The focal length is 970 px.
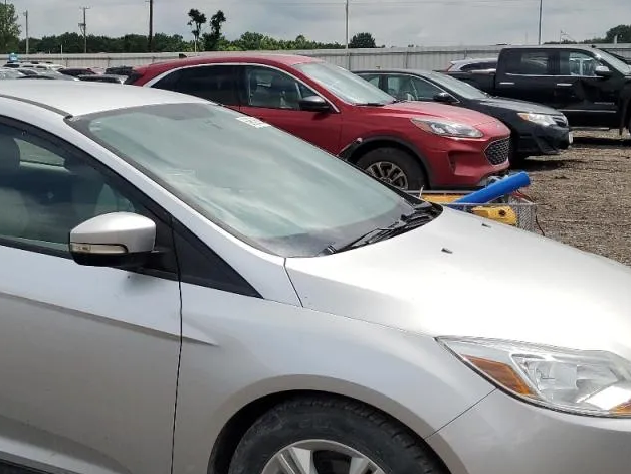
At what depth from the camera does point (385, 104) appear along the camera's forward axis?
10749 mm

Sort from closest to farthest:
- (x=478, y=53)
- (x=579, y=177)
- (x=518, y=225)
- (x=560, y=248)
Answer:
1. (x=560, y=248)
2. (x=518, y=225)
3. (x=579, y=177)
4. (x=478, y=53)

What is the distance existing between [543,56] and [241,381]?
1751 centimetres

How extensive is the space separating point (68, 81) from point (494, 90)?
1583 centimetres

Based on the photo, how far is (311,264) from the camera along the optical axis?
3036 mm

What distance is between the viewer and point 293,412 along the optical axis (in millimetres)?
2884

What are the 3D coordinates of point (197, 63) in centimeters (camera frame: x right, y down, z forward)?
(-132, -195, 1076)

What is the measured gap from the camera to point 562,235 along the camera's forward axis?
934 centimetres

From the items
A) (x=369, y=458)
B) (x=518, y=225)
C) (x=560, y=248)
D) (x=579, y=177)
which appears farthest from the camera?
(x=579, y=177)

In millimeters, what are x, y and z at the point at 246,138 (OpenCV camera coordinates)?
(-287, -411, 4030)

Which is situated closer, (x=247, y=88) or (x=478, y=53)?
(x=247, y=88)

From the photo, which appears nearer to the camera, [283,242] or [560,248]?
[283,242]

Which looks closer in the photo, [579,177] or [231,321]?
[231,321]

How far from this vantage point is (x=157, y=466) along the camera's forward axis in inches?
122

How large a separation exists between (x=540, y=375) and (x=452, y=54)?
5282 centimetres

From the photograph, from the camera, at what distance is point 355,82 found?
1127 cm

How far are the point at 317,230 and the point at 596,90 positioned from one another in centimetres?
1669

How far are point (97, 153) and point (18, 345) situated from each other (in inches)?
27.7

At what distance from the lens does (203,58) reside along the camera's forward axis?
10.8 metres

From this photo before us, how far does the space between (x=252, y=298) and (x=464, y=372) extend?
0.65 metres

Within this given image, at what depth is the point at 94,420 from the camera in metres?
3.14

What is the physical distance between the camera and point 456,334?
111 inches

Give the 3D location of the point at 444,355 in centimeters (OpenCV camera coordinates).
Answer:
(35, 33, 279)
